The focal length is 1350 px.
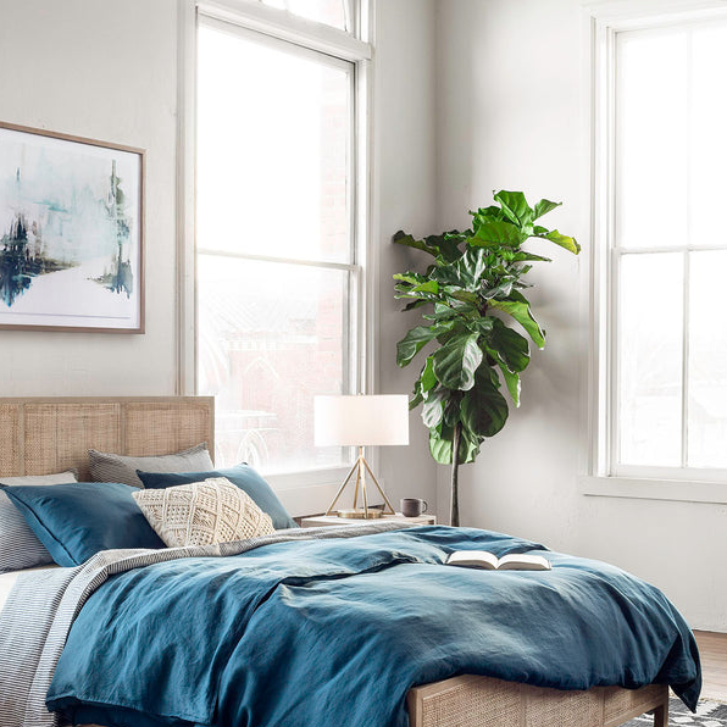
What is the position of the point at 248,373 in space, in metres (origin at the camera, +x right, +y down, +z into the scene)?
(-0.55, 0.05, 6.44)

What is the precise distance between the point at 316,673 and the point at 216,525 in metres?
1.29

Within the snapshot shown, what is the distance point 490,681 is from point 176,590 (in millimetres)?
937

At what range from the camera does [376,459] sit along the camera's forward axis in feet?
23.8

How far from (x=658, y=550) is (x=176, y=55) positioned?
352cm

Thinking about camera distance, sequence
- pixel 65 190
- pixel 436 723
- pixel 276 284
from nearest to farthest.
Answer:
pixel 436 723, pixel 65 190, pixel 276 284

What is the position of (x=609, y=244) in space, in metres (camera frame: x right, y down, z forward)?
(1.32, -0.64, 7.25)

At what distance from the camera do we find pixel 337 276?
7.09m

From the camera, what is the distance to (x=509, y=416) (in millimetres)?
7471

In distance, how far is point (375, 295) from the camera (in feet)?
23.7

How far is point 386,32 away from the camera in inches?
289

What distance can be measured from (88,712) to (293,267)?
10.5 ft

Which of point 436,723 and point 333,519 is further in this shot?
point 333,519

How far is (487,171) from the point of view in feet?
25.1

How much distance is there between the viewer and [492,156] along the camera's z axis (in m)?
7.63

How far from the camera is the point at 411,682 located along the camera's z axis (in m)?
3.40

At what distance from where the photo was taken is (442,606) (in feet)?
12.4

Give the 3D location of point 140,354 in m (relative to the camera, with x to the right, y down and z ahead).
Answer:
(-0.95, -0.04, 5.73)

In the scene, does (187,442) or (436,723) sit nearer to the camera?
(436,723)

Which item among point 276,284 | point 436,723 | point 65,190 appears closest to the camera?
point 436,723

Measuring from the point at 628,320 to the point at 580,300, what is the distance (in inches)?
10.9

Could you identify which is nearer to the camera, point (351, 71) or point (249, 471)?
point (249, 471)

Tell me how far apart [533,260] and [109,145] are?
2.57 metres
